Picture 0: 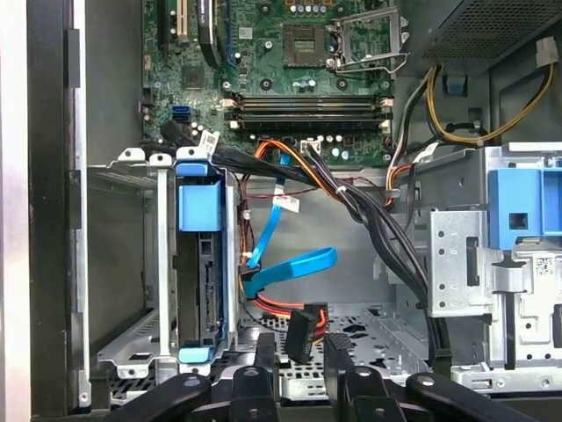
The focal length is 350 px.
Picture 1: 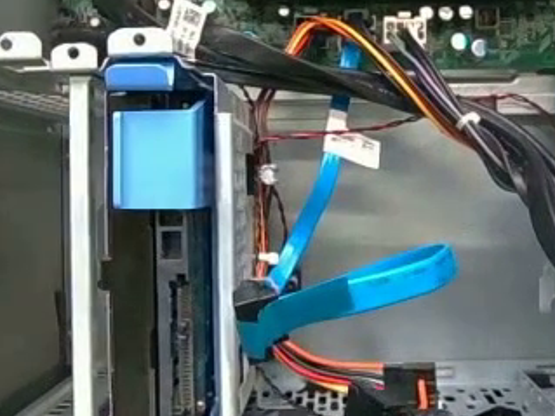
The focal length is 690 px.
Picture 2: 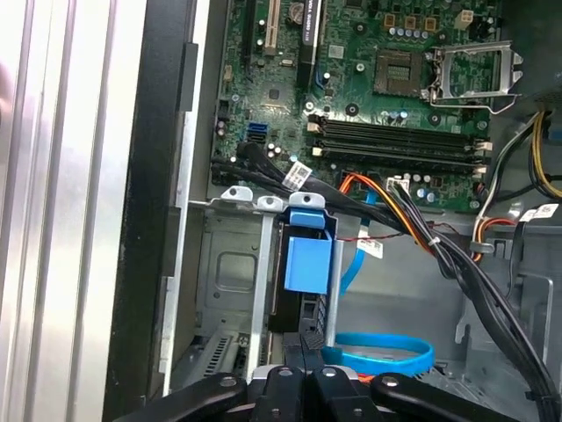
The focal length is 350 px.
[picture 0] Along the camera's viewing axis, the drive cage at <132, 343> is 23 cm out.
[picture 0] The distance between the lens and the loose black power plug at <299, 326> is 18 cm.
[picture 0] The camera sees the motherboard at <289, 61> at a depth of 34 cm.
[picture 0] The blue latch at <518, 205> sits 19 cm from the camera.
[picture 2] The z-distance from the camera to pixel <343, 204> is 25 cm.
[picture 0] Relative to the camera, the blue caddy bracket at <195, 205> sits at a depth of 20 cm.
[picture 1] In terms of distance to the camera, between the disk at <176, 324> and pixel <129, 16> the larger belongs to pixel <129, 16>.
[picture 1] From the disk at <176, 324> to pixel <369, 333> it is 17 cm.
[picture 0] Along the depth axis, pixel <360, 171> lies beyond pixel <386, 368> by 13 cm.
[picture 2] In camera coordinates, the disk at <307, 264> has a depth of 17 cm.
